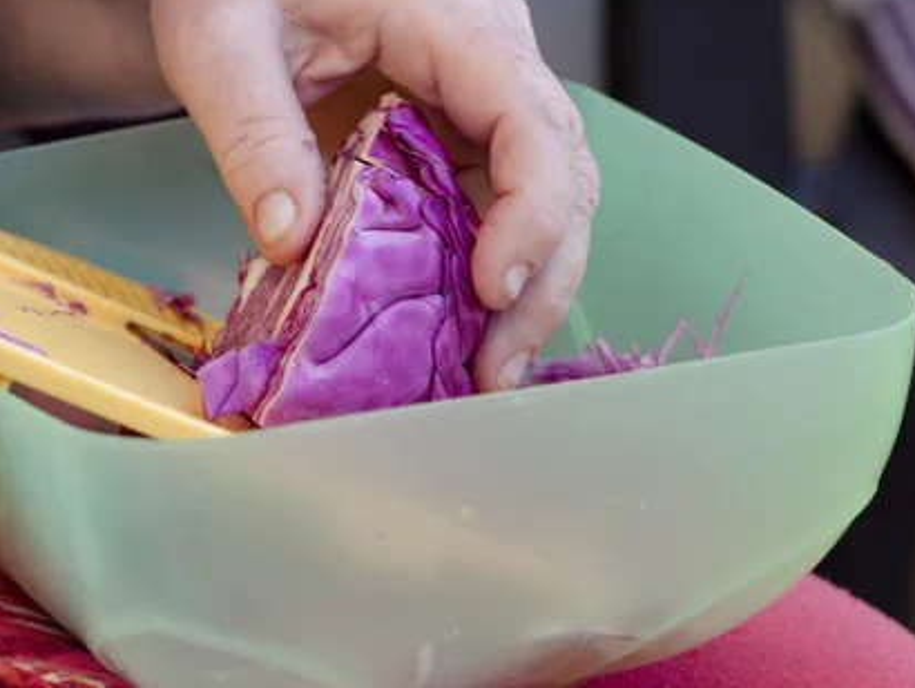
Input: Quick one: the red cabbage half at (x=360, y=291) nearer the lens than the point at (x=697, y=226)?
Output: yes
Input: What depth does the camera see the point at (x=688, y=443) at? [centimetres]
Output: Approximately 60.3 centimetres.
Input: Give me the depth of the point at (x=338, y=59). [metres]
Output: The depth is 0.743 metres.
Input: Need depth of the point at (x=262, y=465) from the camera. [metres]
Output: Depth: 0.581 metres.
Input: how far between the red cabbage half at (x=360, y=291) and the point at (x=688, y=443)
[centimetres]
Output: Around 10.3 centimetres.
